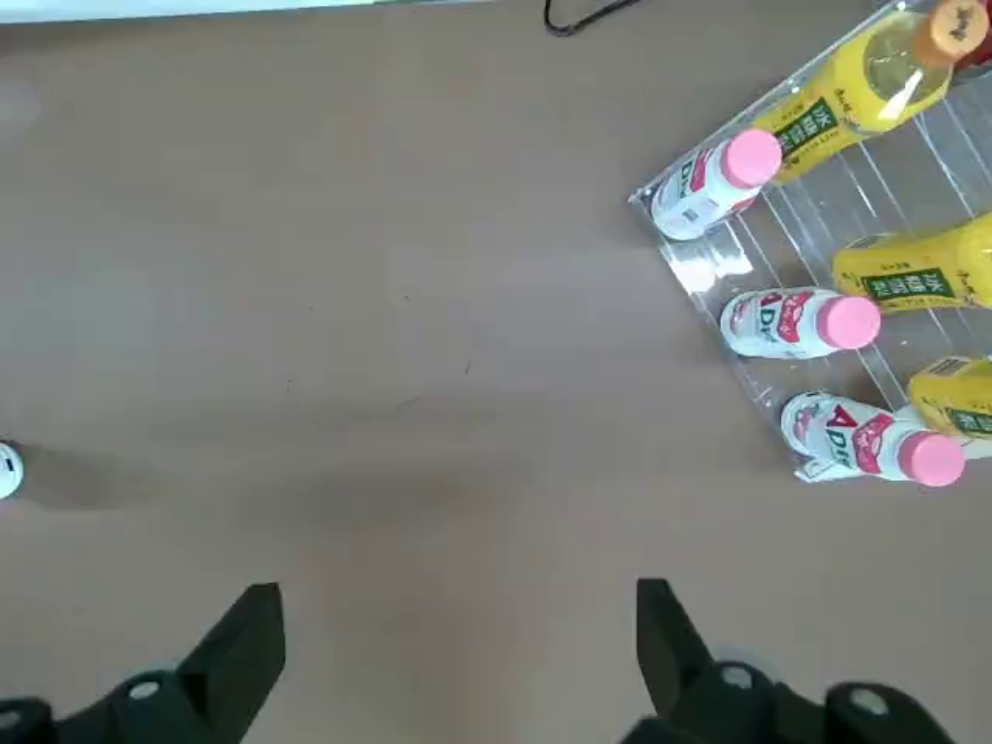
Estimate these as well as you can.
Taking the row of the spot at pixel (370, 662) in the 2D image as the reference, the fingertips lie above it.
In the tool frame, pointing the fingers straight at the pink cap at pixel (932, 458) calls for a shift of 320 mm right and 37 mm down.
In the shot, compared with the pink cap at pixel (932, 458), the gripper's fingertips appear lower.
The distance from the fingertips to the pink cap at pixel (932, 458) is 421 mm.
